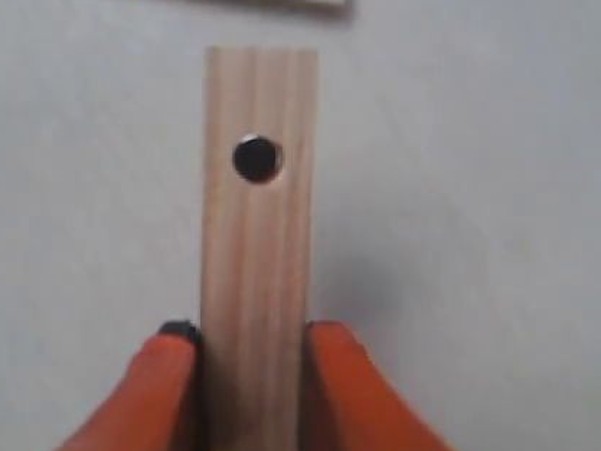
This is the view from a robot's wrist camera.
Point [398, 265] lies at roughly 6.9 inches from the camera.
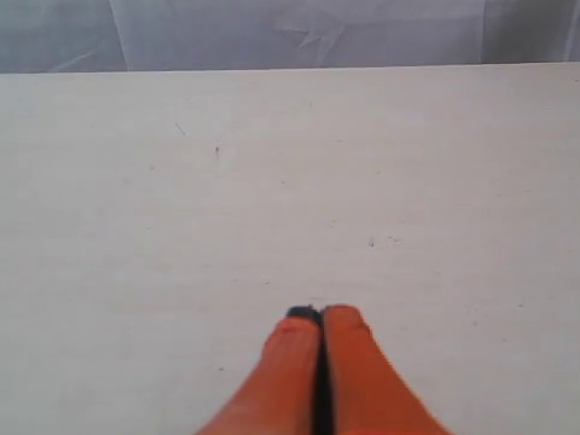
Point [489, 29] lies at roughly 29.1 inches from the camera.
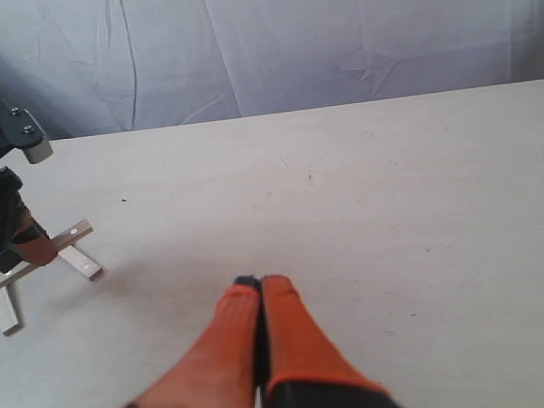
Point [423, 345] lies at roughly 15.8 inches from the camera.
